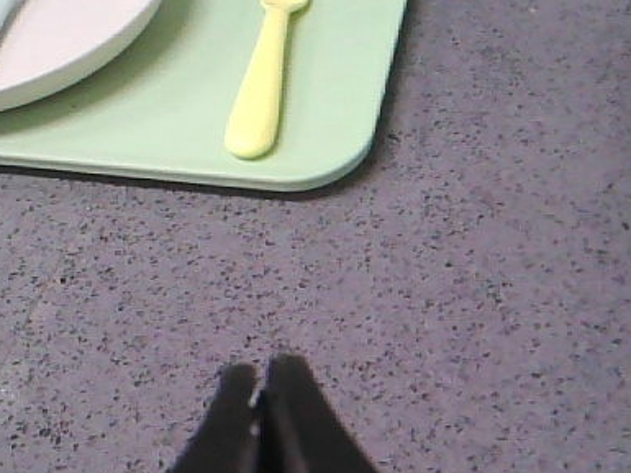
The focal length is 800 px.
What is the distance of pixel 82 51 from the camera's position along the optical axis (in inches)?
14.35

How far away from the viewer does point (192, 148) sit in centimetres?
35.7

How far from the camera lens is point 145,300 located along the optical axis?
12.05 inches

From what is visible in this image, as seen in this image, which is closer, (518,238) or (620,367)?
(620,367)

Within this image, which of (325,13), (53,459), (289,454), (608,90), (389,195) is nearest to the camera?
(289,454)

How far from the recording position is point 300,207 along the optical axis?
0.331 meters

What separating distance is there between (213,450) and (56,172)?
0.295 m

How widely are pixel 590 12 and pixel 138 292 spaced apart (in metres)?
0.257

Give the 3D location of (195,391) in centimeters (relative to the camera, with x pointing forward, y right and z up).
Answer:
(27.9, -4.1, -5.4)

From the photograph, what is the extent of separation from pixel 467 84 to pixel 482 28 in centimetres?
4.4

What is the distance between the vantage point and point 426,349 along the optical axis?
0.283m

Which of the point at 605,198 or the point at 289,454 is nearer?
the point at 289,454

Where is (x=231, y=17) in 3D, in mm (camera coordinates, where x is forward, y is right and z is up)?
(423, -44, 117)

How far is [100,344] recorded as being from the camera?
0.294 meters

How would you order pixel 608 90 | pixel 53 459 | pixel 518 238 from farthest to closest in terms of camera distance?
pixel 608 90
pixel 518 238
pixel 53 459

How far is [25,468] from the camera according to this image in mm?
265

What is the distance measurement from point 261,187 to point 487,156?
9.5 cm

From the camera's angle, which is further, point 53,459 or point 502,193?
point 502,193

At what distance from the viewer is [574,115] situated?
35.3cm

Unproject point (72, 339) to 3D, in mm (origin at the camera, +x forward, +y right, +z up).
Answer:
(297, -90, -38)

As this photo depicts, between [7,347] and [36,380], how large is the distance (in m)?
0.021

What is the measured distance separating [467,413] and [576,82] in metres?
0.174

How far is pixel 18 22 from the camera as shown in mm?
426
